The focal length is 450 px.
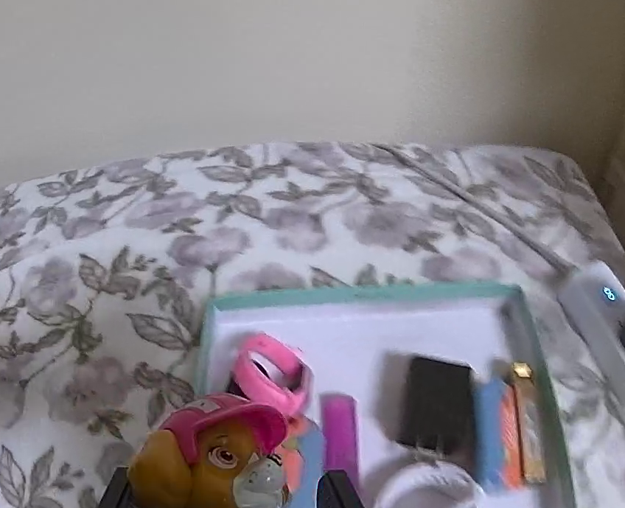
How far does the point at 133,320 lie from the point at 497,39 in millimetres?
454

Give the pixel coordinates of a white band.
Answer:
(426,498)

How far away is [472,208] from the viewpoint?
41.0cm

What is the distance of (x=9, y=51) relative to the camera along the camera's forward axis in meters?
0.394

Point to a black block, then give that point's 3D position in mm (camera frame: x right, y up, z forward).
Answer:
(433, 408), at (73, -85, 246)

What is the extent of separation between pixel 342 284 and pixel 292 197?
0.111m

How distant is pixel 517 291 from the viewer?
0.312 metres

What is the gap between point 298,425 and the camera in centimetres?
25.2

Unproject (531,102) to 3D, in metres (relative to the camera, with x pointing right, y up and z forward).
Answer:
(0.254, 0.185, 0.462)

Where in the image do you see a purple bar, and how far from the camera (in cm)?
[340,442], 25.6 cm

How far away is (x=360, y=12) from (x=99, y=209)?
0.336 meters

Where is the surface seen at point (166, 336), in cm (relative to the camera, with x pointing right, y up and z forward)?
(-11.0, -6.1, 32.7)

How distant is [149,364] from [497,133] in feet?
1.460

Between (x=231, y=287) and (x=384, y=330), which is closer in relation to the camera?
(x=384, y=330)

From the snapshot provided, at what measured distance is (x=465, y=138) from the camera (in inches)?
19.59

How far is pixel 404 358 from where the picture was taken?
304 mm

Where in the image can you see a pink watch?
(276,378)

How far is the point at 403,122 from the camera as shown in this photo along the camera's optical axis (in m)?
0.487

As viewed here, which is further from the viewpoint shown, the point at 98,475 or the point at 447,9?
the point at 447,9

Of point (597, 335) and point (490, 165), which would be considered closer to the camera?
point (597, 335)

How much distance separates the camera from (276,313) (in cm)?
32.4
